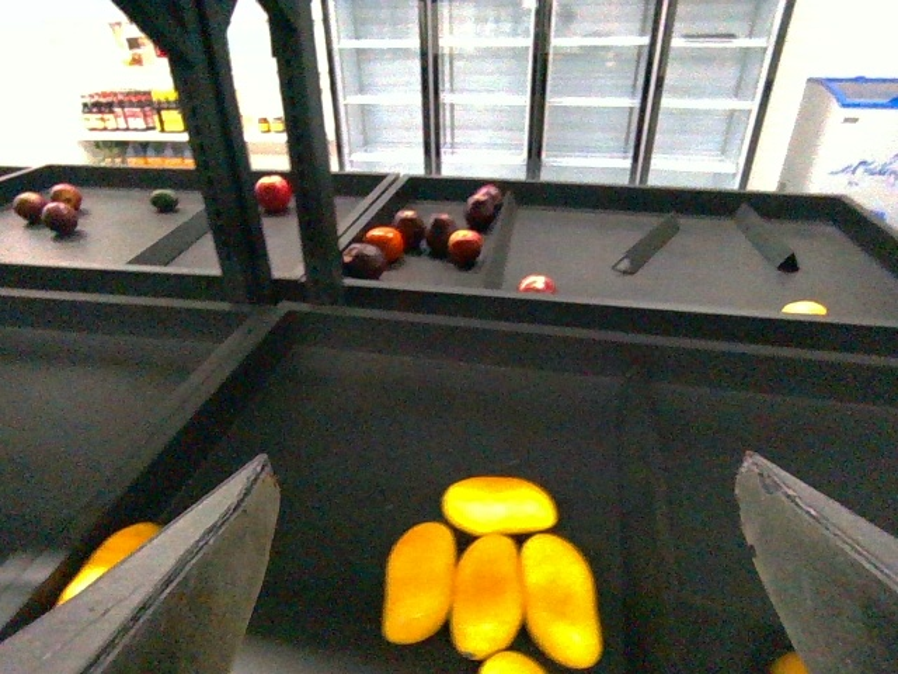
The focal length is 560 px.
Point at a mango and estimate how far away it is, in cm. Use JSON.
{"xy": [481, 506], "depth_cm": 57.9}
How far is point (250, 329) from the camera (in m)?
0.851
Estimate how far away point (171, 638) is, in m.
0.071
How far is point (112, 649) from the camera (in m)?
0.061
